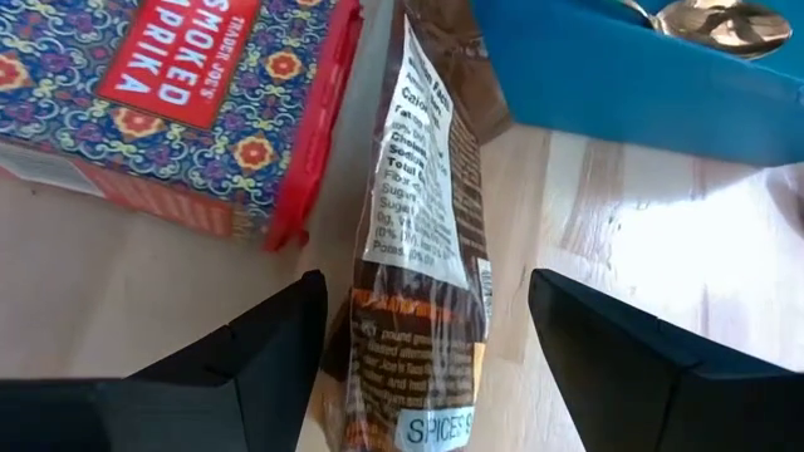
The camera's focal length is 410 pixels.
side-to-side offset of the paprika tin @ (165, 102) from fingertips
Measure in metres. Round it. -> 0.06 m to the left.
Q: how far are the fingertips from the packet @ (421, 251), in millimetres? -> 21 mm.
